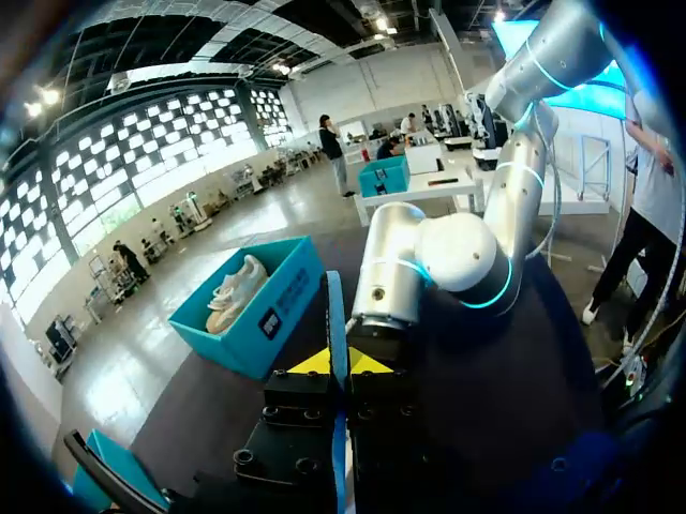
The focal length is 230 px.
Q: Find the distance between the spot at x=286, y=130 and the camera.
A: about 24.6ft
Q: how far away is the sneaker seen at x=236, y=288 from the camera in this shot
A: about 1.9ft
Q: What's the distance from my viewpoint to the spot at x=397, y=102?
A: about 19.0ft
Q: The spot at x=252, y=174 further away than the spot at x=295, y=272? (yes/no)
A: yes
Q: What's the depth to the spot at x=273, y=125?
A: about 24.1ft
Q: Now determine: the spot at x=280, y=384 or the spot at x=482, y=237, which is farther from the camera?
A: the spot at x=482, y=237
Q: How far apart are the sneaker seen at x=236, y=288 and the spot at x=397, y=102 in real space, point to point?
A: about 25.1ft
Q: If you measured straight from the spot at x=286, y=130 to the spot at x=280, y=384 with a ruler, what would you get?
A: about 30.4ft
